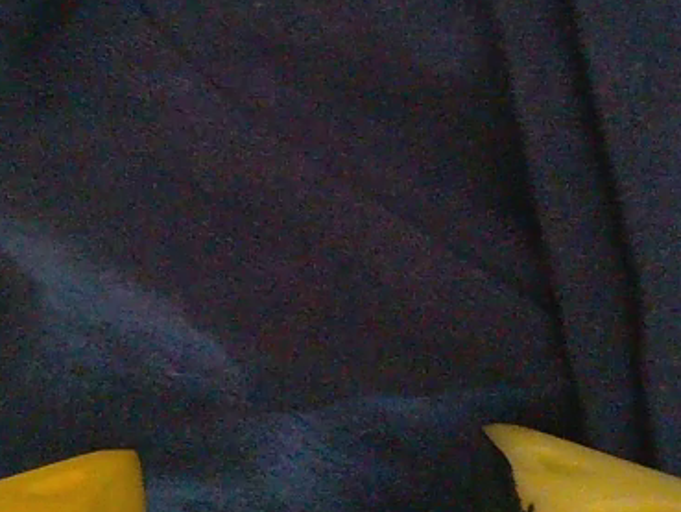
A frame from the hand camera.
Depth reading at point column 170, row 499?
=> 10.9 cm, roughly.
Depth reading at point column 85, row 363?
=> 10.3 cm, roughly.
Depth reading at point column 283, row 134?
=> 9.4 cm, roughly.
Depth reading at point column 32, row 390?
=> 10.5 cm, roughly.
